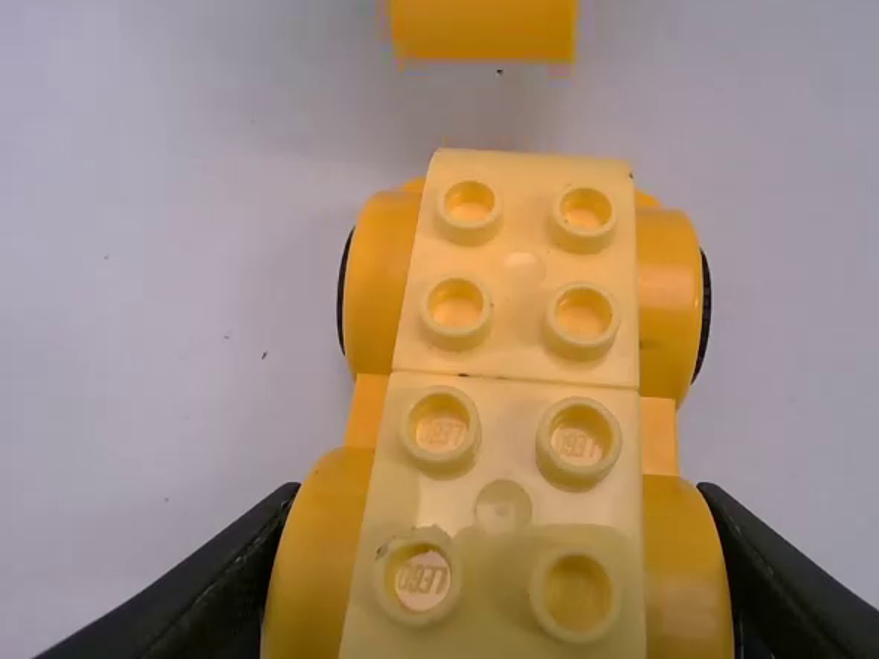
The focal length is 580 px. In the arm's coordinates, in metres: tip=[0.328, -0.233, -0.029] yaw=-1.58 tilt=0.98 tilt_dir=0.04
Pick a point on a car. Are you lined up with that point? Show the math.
Car: pixel (521, 302)
Where the gripper would land if it went straight down: (491, 518)
Gap right in the picture ≈ 0.007 m
Gap up in the picture ≈ 0.022 m
Picture right, in the arm's axes = (cos(yaw), sin(yaw)) = (cos(-1.58), sin(-1.58)) = (-0.009, -1.000)
Picture up, in the arm's axes = (-sin(yaw), cos(yaw)) = (1.000, -0.009)
Move = gap right × picture right + gap up × picture up = 0.007 × (-0.009, -1.000) + 0.022 × (1.000, -0.009) = (0.022, -0.007) m
Target = tip + move = (0.328, -0.233) + (0.022, -0.007) = (0.350, -0.240) m
Length of the move = √(0.022² + (-0.007)²) = 0.023 m
Lined up (within 0.02 m)? 0.023 ≥ 0.02, so no
